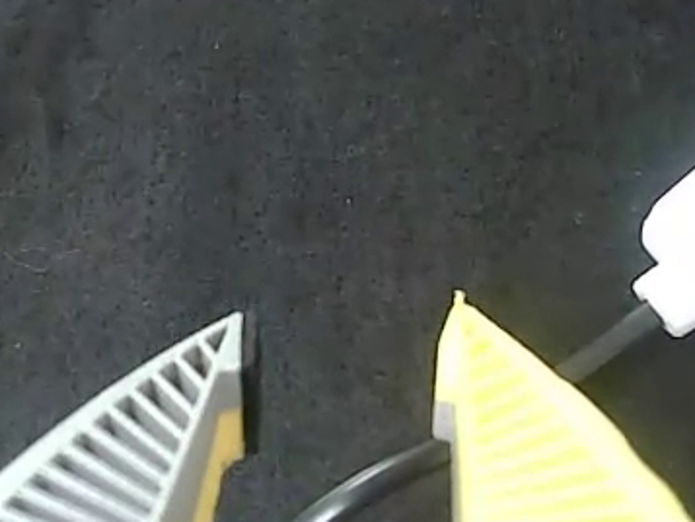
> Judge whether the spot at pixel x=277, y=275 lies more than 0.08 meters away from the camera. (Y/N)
Y
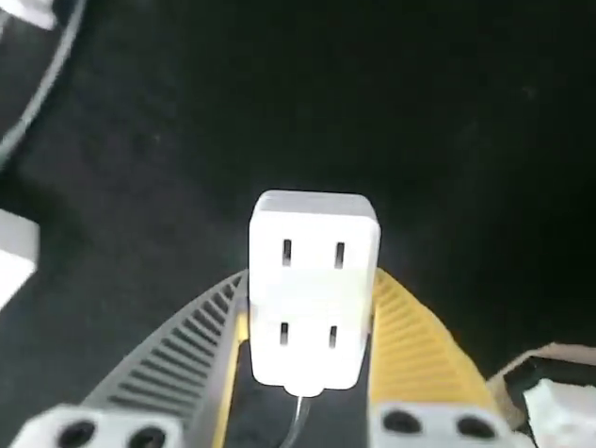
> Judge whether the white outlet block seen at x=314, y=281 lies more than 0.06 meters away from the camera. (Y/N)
Y
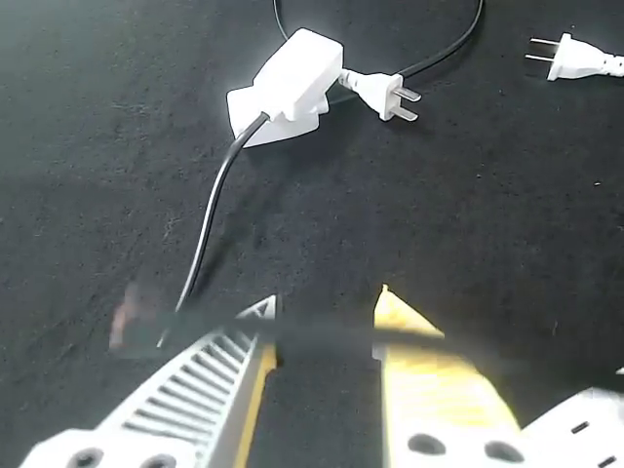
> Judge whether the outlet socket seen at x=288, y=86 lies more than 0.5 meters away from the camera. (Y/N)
N
